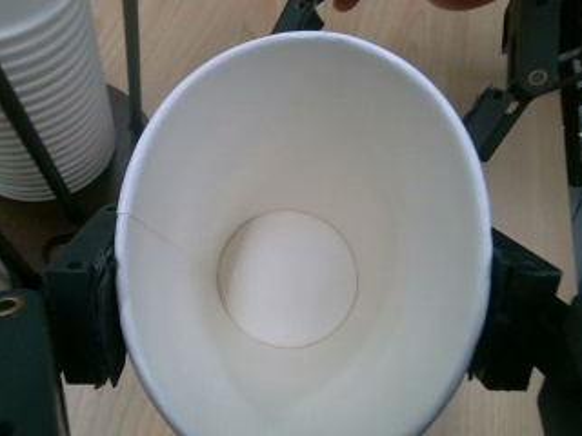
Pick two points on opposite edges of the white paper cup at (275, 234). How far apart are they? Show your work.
Actual size ≈ 6.8 cm
Endpoints: (117, 234), (488, 234)
Size in the image = 488 - 117 = 371 px
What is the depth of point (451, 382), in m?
0.067
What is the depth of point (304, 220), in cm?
13.4
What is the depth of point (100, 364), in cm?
7.0
